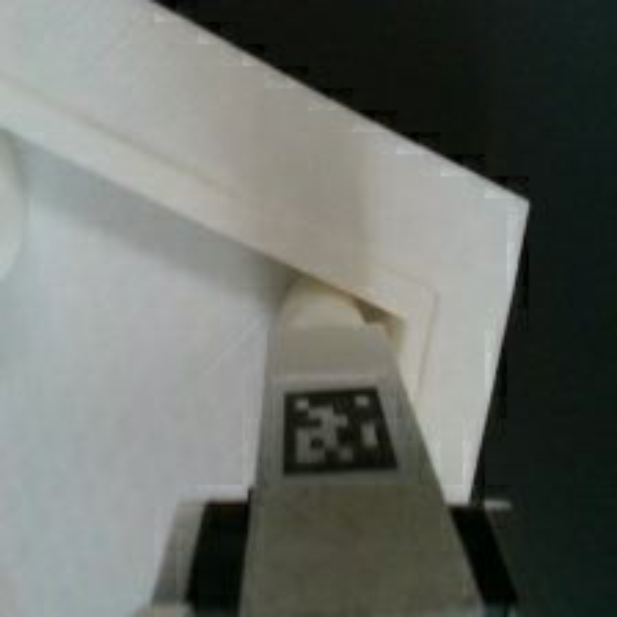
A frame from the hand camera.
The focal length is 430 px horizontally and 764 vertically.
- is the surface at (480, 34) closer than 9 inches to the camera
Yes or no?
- yes
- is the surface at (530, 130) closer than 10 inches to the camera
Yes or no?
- yes
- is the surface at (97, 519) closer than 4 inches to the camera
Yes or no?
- no
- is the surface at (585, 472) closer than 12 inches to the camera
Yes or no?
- yes
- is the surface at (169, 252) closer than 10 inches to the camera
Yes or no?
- yes
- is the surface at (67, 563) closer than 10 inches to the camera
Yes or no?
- yes
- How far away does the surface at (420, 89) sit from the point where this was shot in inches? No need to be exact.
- around 6 inches
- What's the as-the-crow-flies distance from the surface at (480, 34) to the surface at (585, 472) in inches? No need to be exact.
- around 4 inches
